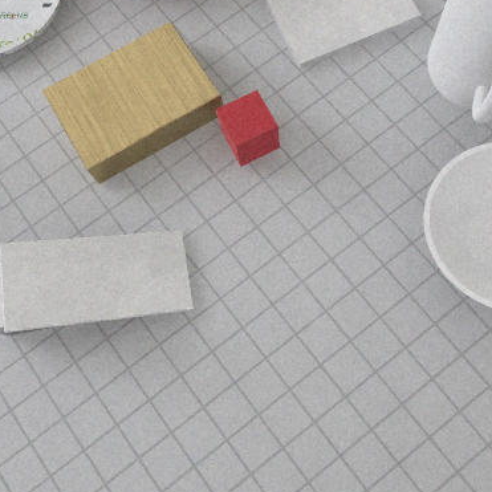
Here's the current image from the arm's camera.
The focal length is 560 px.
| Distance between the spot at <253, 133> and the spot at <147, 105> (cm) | 8.2 cm |
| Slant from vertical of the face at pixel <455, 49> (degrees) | 0° |
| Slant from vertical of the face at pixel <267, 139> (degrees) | 1° |
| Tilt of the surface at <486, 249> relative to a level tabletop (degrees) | 0° |
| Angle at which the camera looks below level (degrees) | 72° |
